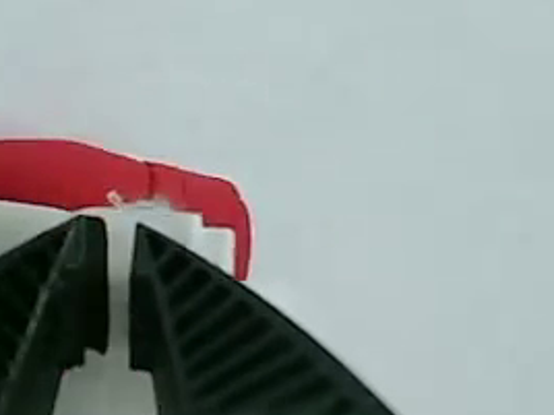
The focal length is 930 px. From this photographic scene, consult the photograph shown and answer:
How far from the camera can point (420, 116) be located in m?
0.260

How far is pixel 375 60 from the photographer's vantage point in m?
0.257

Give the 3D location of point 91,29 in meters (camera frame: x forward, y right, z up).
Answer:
(0.211, -0.043, 0.041)

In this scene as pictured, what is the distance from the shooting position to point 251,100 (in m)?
0.230

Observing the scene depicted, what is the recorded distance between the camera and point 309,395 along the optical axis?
0.101m

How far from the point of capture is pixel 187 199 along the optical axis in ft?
0.677

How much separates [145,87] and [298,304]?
6.1 cm

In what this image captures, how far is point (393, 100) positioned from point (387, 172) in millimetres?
22

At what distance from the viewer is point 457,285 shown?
0.248 m

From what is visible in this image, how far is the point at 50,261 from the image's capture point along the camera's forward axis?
12.3 centimetres

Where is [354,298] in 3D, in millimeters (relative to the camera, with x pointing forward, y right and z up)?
(229, 18, -21)

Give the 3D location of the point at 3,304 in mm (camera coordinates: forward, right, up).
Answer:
(113, -33, -12)

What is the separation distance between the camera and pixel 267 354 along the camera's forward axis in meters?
0.107

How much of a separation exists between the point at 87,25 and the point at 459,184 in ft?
0.362

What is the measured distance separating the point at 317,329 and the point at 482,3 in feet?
0.409

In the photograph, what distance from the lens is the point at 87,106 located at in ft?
0.671
